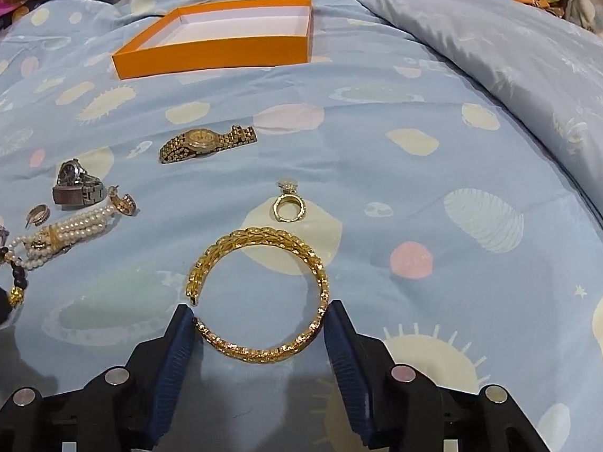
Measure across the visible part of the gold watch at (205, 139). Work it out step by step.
True size ≈ 6.3 cm
Edges: (159, 151), (253, 128)
Size in pixels = √((253 − 159)² + (151 − 128)²) = 97 px
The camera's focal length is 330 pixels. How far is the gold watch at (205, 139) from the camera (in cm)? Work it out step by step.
Depth = focal length × true size ÷ size in pixels = 330 × 6.3 ÷ 97 = 21.4 cm
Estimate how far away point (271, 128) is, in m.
0.21
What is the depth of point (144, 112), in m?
0.25
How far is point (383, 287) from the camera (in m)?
0.13
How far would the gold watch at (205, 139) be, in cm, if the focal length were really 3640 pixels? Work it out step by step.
Depth = focal length × true size ÷ size in pixels = 3640 × 6.3 ÷ 97 = 236.4 cm
